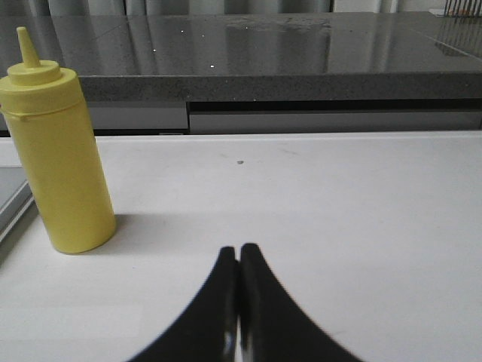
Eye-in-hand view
Quick one: gripper-relative move to the bottle at x=44, y=109, all three components?
1. 15.0 cm right / 1.6 cm up / 18.0 cm forward 2. 15.0 cm left / 1.6 cm up / 18.0 cm forward
2
